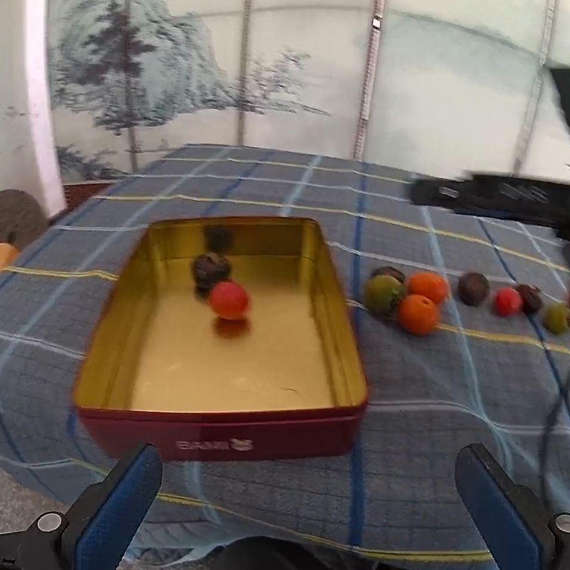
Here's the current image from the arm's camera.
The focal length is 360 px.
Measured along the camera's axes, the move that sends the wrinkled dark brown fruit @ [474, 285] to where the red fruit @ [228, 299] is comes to 24.0 cm left, 2.4 cm down and 6.1 cm back.
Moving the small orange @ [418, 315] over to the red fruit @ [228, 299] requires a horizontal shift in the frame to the left.
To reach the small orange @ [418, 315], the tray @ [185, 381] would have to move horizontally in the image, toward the right.
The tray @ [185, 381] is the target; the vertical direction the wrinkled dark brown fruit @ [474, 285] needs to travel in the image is down.
